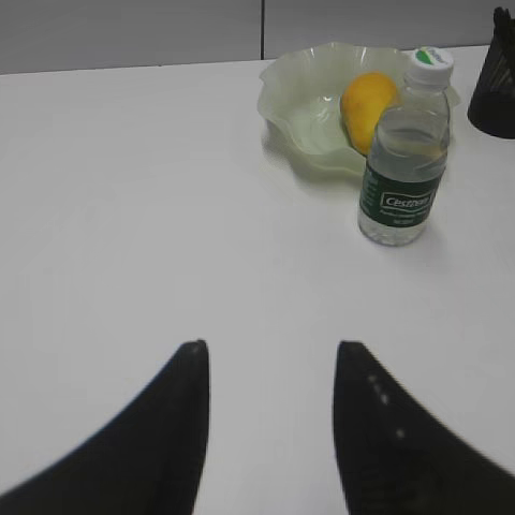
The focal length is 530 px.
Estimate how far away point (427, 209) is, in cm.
45.4
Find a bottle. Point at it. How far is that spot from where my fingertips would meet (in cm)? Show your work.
Where the fingertips would meet: pixel (270, 394), depth ~ 12.0 cm
Bottle: pixel (407, 156), depth ~ 41.1 cm
Ahead = object depth - fingertip depth = 41.1 - 12.0 = 29.1 cm
Right of the fingertips ~ 11.3 cm
Down from the fingertips ~ -10.0 cm
Straight-line distance = sqrt(ahead**2 + right**2 + down**2) = sqrt(29.1**2 + 11.3**2 + (-10.0)**2) = 32.8 cm
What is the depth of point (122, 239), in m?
0.479
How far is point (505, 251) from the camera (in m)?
0.474
